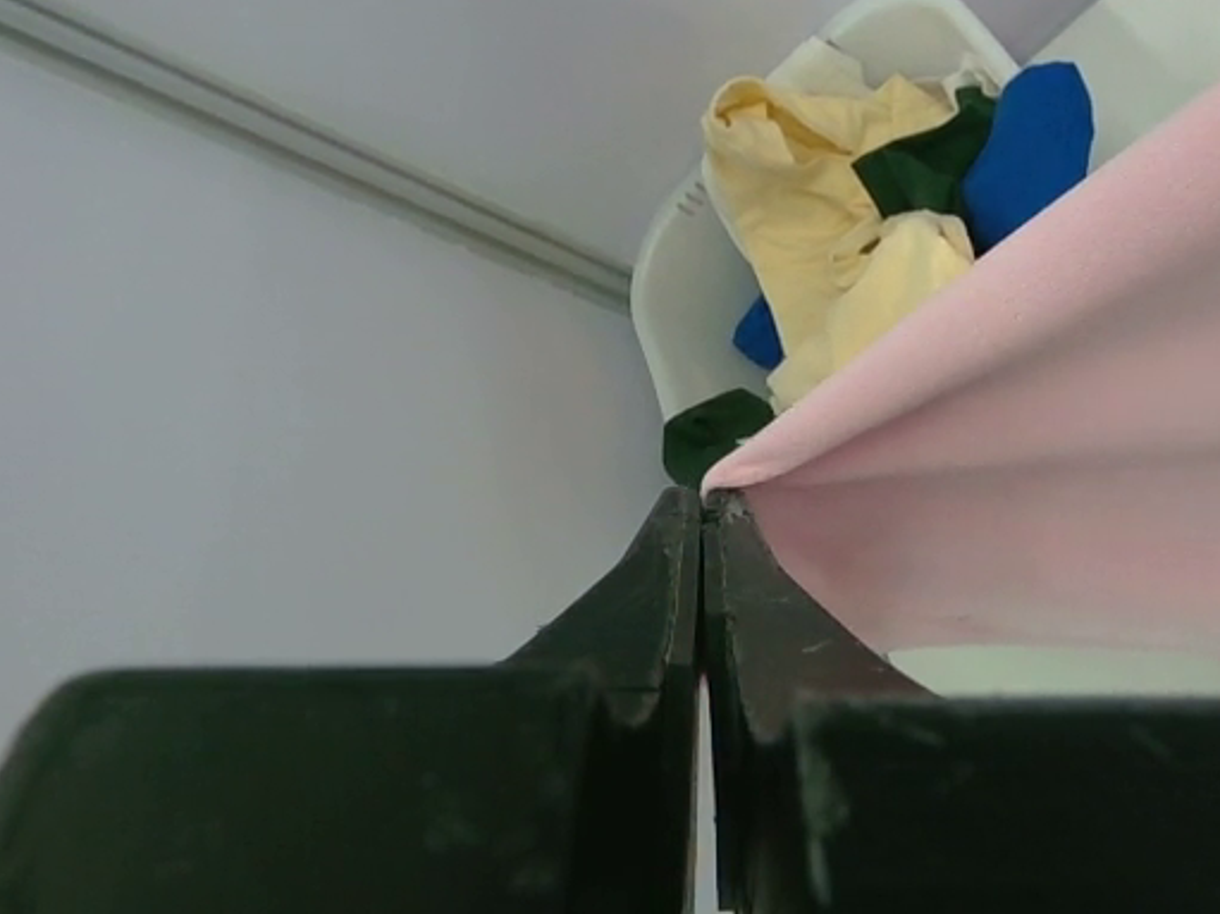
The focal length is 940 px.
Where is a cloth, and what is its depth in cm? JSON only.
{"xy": [917, 173], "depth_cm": 58.1}
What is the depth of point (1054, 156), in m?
0.509
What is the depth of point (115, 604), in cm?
39.9
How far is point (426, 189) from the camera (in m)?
0.707
